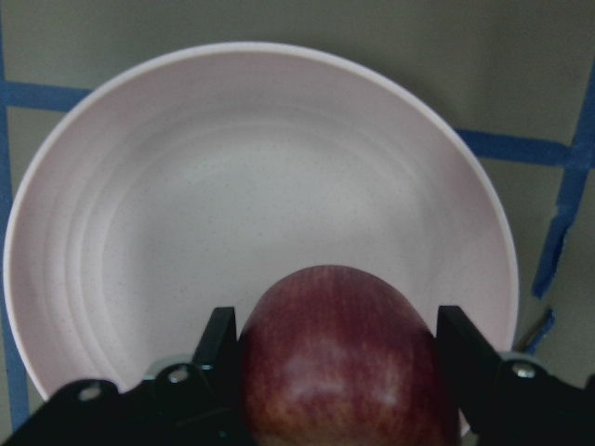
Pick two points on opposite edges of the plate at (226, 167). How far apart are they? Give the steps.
Real size ≈ 17.6 cm
Opposite edges: (6, 235), (489, 182)
Size in pixels = sqrt((489 - 6)^2 + (235 - 182)^2) = 486 px
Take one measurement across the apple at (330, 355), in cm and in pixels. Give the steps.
Real size ≈ 5.4 cm
Opposite edges: (242, 355), (436, 355)
Size in pixels = 436 - 242 = 194 px
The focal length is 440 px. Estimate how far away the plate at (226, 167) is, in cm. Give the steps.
Distance from the camera = focal length * real size / size in pixels = 440 * 17.6 / 486 = 15.9 cm
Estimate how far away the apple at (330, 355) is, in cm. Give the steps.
Distance from the camera = focal length * real size / size in pixels = 440 * 5.4 / 194 = 12.2 cm
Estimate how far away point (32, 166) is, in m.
0.154
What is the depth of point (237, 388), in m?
0.100
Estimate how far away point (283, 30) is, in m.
0.165
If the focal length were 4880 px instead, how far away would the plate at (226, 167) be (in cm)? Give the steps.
Distance from the camera = focal length * real size / size in pixels = 4880 * 17.6 / 486 = 176.7 cm
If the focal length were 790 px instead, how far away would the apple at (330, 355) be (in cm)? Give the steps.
Distance from the camera = focal length * real size / size in pixels = 790 * 5.4 / 194 = 22.0 cm
